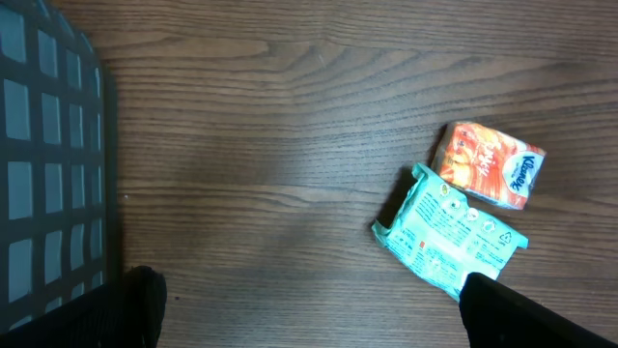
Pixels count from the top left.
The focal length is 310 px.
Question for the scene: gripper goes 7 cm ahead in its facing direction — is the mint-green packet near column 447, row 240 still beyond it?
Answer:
Yes
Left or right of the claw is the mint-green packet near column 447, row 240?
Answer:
right
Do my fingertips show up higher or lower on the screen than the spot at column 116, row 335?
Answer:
Higher
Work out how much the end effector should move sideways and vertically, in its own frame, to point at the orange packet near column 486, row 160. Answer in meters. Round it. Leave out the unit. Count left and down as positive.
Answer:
(-0.14, 0.03)
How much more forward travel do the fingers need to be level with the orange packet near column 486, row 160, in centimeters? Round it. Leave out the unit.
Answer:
16
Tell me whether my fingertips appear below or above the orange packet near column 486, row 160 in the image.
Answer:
Below
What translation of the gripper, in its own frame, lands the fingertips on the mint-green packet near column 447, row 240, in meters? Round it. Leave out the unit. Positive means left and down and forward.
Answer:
(-0.11, 0.08, 0.13)
